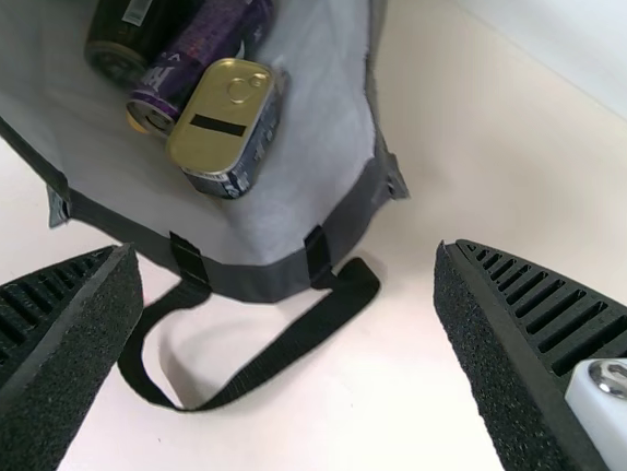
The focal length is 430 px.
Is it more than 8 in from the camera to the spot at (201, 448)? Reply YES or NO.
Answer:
YES
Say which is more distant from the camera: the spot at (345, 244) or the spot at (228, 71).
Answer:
The spot at (228, 71)
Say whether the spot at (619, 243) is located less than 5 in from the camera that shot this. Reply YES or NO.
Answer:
NO
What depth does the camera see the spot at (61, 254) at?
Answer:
13.2 in
